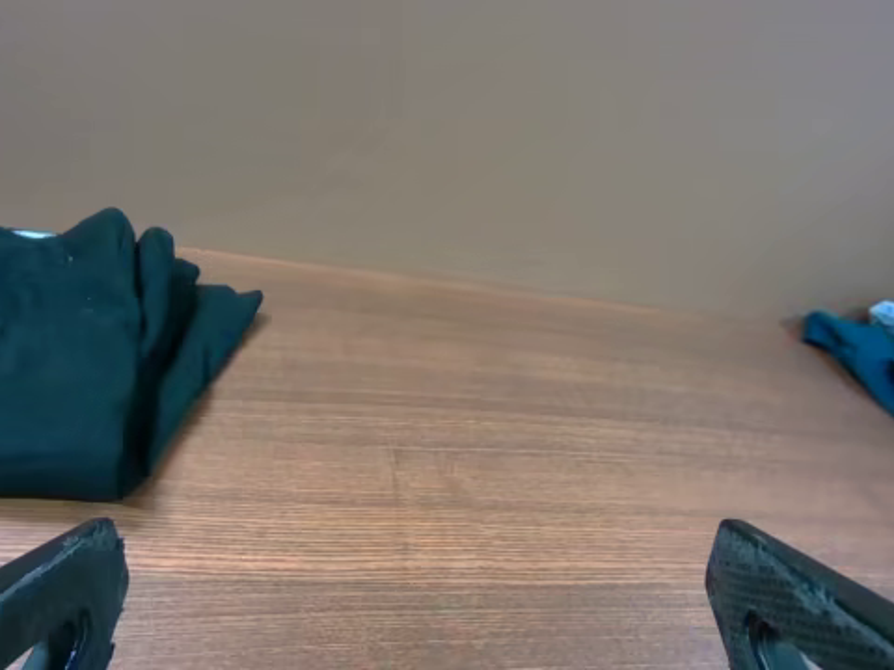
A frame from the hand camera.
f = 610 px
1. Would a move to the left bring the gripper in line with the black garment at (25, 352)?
Yes.
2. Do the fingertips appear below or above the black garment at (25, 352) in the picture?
Below.
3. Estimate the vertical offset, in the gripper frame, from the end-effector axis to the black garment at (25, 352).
83 mm down.
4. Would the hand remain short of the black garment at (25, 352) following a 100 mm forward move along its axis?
Yes.
